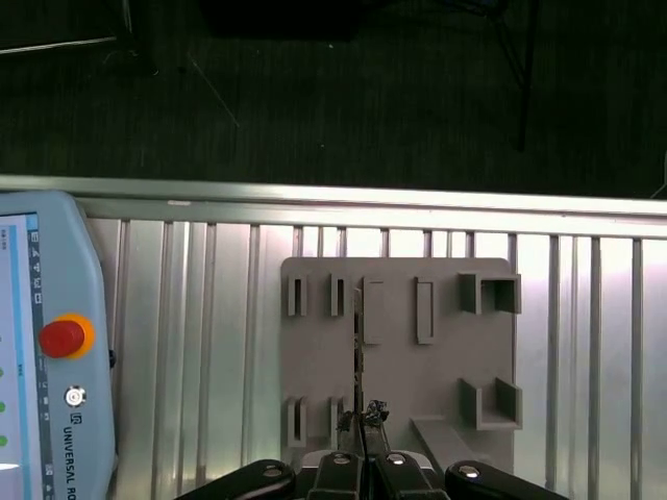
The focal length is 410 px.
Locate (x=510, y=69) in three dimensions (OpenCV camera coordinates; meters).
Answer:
(0.519, -0.543, 1.200)

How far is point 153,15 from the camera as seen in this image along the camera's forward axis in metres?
1.19

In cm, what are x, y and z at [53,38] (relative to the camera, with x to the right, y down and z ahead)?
(-81.8, -63.2, 119.2)

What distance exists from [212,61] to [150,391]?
3.544 feet

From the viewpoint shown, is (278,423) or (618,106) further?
(618,106)

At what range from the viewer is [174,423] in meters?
0.37

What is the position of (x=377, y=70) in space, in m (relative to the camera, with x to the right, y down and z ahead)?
(0.129, -0.534, 1.192)

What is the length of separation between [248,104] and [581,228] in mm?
1016

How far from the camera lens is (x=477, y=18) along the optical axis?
1206 millimetres

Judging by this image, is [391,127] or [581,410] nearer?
[581,410]

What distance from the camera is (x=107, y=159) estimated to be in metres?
1.17

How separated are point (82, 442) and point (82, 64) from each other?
4.000ft

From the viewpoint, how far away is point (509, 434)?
36.8cm

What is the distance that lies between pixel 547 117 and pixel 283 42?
800 mm

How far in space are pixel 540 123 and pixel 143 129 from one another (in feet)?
3.78

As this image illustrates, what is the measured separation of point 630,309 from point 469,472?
364 millimetres

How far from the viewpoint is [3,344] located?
33.7 cm

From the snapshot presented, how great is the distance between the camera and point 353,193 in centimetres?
37.7

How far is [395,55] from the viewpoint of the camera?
1.20m

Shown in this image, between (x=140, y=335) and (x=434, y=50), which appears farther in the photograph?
(x=434, y=50)

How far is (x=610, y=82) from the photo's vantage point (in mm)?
1210
